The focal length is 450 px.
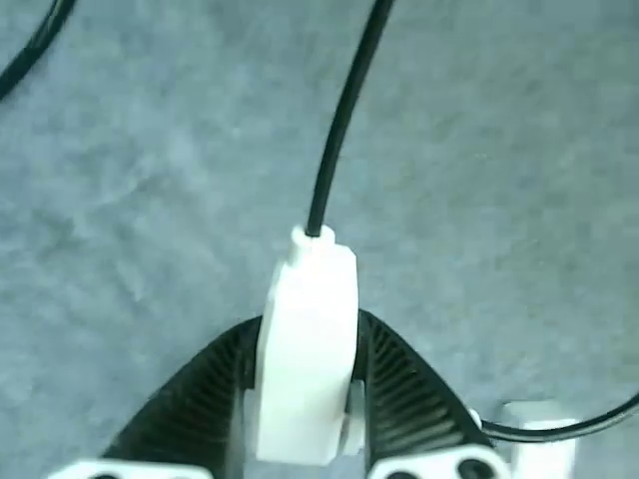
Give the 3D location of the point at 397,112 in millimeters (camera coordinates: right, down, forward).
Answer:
(26, -50, 175)

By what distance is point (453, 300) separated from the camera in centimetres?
19.9

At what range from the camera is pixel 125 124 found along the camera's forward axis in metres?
0.159

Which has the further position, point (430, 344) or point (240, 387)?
point (430, 344)

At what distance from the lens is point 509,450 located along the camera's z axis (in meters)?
0.207

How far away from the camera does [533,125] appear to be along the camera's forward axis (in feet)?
0.611

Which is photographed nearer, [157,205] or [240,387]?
[240,387]

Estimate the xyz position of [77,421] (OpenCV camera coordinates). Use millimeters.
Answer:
(-100, 72, 179)

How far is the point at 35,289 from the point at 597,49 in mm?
237

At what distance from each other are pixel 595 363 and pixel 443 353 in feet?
0.267

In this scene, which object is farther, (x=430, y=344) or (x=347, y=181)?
(x=430, y=344)

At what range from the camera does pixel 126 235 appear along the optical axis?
167 mm

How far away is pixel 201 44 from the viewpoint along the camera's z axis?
15.7cm

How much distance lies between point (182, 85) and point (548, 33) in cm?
14.1

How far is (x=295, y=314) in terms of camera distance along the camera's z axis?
0.110m

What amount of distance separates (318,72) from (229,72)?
1.26 inches

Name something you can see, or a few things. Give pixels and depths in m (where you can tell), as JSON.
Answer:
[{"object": "thin black cord", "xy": [344, 111]}, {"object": "white plug", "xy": [313, 289], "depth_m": 0.110}]

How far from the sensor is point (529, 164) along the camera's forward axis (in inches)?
7.49
